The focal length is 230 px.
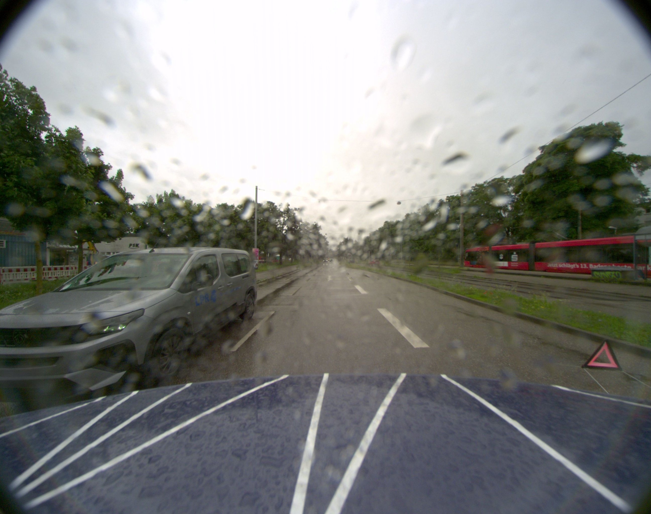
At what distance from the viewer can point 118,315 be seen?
2.61 meters

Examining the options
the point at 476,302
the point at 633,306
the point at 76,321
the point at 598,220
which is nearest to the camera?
the point at 76,321

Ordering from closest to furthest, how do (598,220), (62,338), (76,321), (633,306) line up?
1. (62,338)
2. (76,321)
3. (633,306)
4. (598,220)

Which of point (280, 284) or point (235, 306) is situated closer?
point (235, 306)

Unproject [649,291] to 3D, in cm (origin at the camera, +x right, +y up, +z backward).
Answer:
(1578, -154, -1117)

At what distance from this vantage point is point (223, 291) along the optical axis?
4.51 metres

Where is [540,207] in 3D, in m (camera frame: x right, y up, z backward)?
(30.31, 7.36, -32.40)

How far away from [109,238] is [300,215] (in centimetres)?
2866

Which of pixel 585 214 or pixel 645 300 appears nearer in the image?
pixel 645 300

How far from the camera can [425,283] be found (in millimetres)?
12656

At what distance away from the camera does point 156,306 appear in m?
2.91

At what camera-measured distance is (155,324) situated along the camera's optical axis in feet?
9.00

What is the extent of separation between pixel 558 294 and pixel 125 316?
15.7m

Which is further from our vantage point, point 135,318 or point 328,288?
point 328,288

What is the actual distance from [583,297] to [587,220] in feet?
102

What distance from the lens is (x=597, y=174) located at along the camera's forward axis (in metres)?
28.0

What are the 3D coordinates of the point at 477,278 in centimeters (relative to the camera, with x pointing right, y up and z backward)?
(1329, -169, -2023)

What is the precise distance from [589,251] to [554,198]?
15074 mm

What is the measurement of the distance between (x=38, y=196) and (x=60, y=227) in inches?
52.4

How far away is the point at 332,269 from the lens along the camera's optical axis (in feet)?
108

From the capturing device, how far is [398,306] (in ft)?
24.9

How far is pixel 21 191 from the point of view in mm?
6398

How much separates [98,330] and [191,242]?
14732mm
